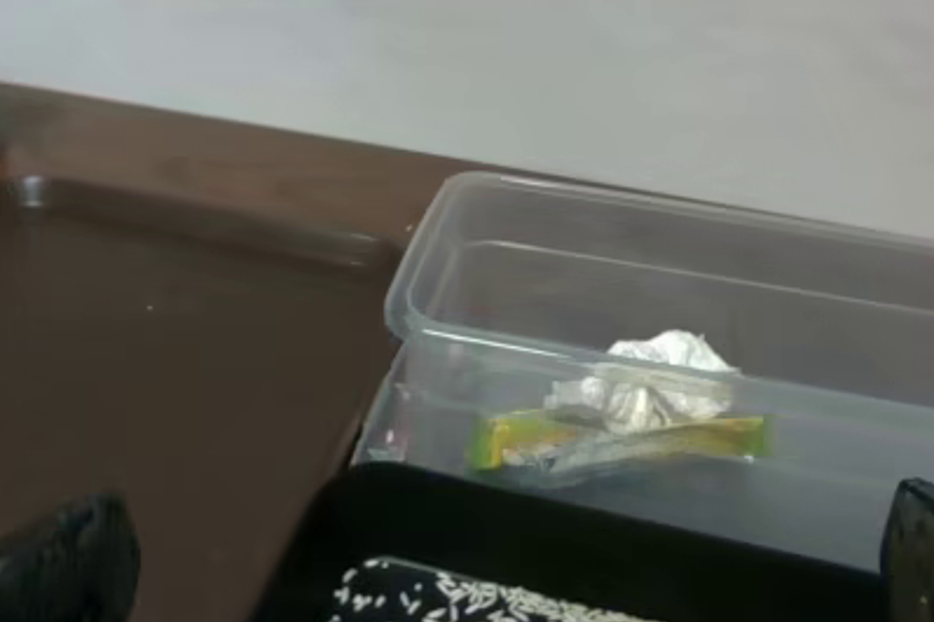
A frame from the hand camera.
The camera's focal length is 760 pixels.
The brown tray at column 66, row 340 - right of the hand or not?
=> Nope
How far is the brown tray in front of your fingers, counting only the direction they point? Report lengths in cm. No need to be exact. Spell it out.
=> Twenty-five centimetres
